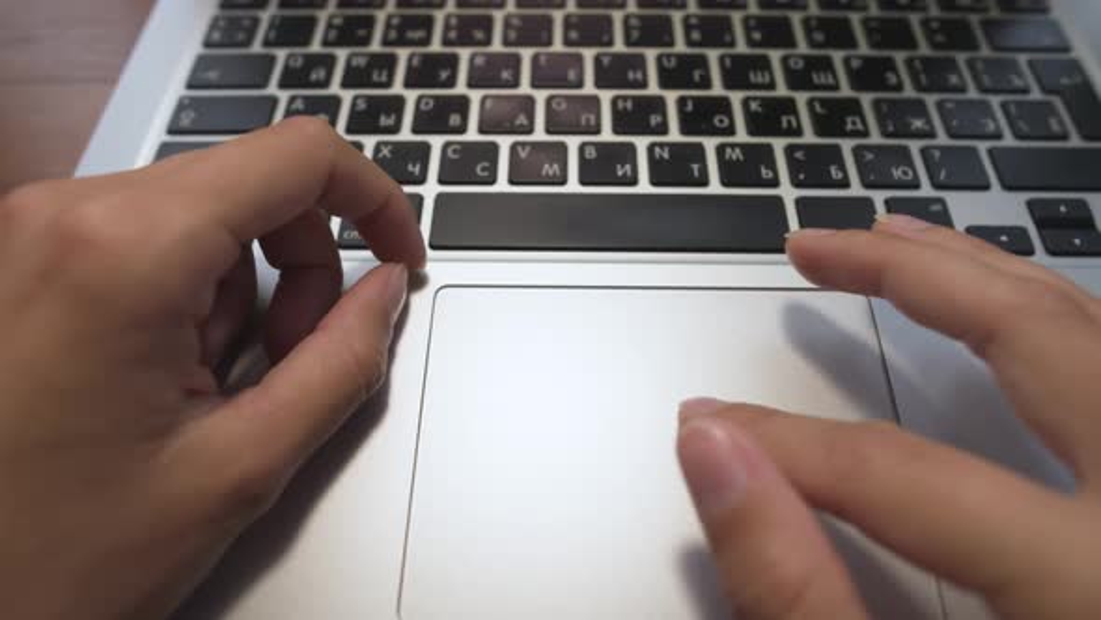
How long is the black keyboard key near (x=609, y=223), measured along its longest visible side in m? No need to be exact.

0.09 meters

